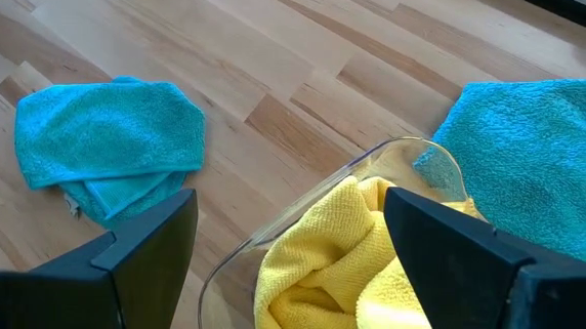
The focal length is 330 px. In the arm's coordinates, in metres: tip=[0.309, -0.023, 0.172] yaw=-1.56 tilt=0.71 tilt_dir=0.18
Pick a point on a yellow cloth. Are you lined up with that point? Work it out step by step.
Yellow cloth: at (334, 286)
Going straight down, the gripper lands at: (303, 227)
Error right in the picture ~ 0.016 m
Error up in the picture ~ -0.031 m
Picture right, in the arm's axes = (cos(yaw), sin(yaw)) = (cos(-1.56), sin(-1.56)) = (0.011, -1.000)
Picture up, in the arm's axes = (-sin(yaw), cos(yaw)) = (1.000, 0.011)
Move = error right * picture right + error up * picture up = 0.016 * (0.011, -1.000) + (-0.031) * (1.000, 0.011) = (-0.031, -0.016) m
Goal = tip + move = (0.309, -0.023) + (-0.031, -0.016) = (0.278, -0.039) m
Length of the move = sqrt((-0.031)**2 + (-0.016)**2) = 0.035 m
Lined up (within 0.02 m)? 0.035 >= 0.02, so no
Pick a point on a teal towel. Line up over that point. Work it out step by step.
Teal towel: at (109, 135)
Going straight down, the gripper lands at: (303, 227)
Error right in the picture ~ -0.176 m
Error up in the picture ~ 0.090 m
Picture right, in the arm's axes = (cos(yaw), sin(yaw)) = (cos(-1.56), sin(-1.56)) = (0.011, -1.000)
Picture up, in the arm's axes = (-sin(yaw), cos(yaw)) = (1.000, 0.011)
Move = error right * picture right + error up * picture up = -0.176 * (0.011, -1.000) + 0.090 * (1.000, 0.011) = (0.088, 0.177) m
Goal = tip + move = (0.309, -0.023) + (0.088, 0.177) = (0.397, 0.154) m
Length of the move = sqrt(0.088**2 + 0.177**2) = 0.198 m
Lined up already (within 0.02 m)? 0.198 >= 0.02, so no
